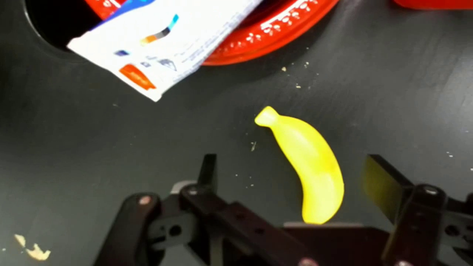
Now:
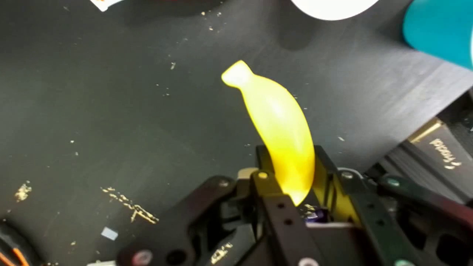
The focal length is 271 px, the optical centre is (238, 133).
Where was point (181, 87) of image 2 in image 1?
[268, 170]
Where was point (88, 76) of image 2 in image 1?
[151, 177]
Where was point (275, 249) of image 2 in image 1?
on the gripper
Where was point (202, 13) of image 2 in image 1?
[283, 69]
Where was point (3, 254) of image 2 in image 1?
out of view
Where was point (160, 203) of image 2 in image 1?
out of view
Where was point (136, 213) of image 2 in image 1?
out of view
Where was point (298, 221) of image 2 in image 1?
on the gripper
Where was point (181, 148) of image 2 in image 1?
hidden
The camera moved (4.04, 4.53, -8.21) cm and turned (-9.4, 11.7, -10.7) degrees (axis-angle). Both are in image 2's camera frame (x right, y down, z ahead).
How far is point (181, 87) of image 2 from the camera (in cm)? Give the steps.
In image 1: (268, 170)
Lens distortion: small
Corrected for the turn = (268, 170) rotated by (9.4, -11.7, 10.7) degrees = (209, 125)
Parallax in y = 125 - 87 = 38 px
Pixels from centre = 125 - 133 = -8 px
Depth = (focal length * move down - pixels from centre * move ahead) / parallax = (271 * 4.53 - (-8) * (-8.21)) / 38 = (1227.63 - 65.68) / 38 = 1161.95 / 38 = 30.6 cm
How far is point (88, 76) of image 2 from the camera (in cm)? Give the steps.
In image 1: (151, 177)
Lens distortion: small
Corrected for the turn = (151, 177) rotated by (9.4, -11.7, 10.7) degrees = (83, 111)
Parallax in y = 111 - 76 = 35 px
Pixels from centre = 111 - 133 = -22 px
Depth = (focal length * move down - pixels from centre * move ahead) / parallax = (271 * 4.53 - (-22) * (-8.21)) / 35 = (1227.63 - 180.62) / 35 = 1047.01 / 35 = 29.9 cm
